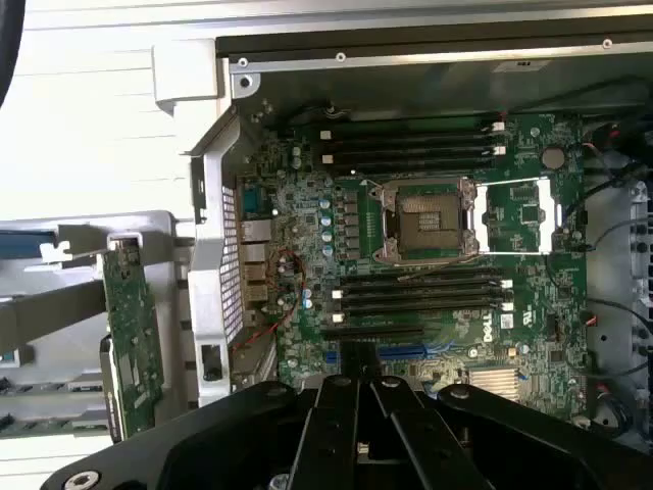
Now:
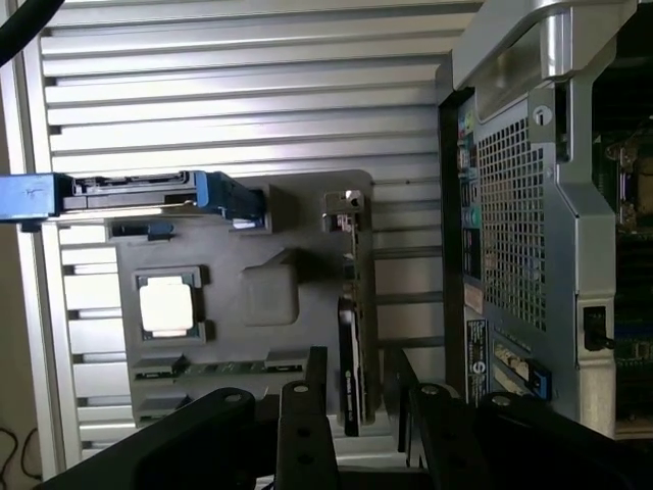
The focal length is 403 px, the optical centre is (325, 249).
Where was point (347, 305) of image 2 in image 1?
[108, 335]
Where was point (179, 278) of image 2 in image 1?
out of view
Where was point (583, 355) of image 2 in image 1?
[202, 384]
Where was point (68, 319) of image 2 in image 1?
out of view
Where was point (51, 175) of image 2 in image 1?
out of view
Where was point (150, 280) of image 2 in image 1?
out of view
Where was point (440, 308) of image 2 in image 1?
hidden
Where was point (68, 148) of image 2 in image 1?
out of view
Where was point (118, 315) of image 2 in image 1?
out of view
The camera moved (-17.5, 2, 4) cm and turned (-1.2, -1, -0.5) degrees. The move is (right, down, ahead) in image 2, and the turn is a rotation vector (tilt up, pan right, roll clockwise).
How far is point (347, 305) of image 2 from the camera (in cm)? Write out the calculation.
In image 1: (108, 335)
Lens distortion: small
Without the rotation = (108, 335) rotated by (1.2, 1, 0.5) degrees = (117, 324)
Parallax in x = 117 - 347 = -230 px
Pixels from centre = 117 - 325 = -208 px
Depth = (focal length × move right - pixels from centre × move ahead) / parallax = (403 × (-17.5) - (-208) × 4) / (-230) = (-7052.5 - (-832)) / (-230) = -6220.5 / (-230) = 27.0 cm
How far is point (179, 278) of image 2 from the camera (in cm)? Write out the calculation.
In image 1: out of view, so can't triangulate
Estimated depth ≈ 32.9 cm
